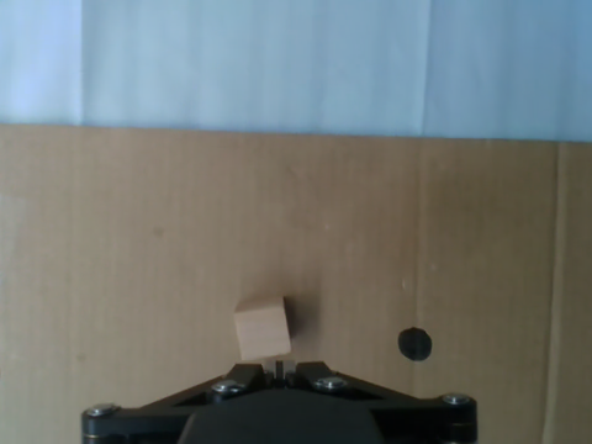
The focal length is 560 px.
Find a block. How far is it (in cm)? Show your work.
Pixel: (259, 313)
Endpoints: (257, 299), (267, 356)
Size in pixels = sqrt((267 - 257)**2 + (356 - 299)**2) = 58 px
Physical size ~ 3.6 cm
Distance from the camera = focal length * physical size / size in pixels = 560 * 3.6 / 58 = 34.8 cm
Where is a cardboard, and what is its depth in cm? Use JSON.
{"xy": [496, 242], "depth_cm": 35.6}
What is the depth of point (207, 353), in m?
0.36
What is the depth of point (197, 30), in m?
0.35
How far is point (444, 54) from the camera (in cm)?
35.4
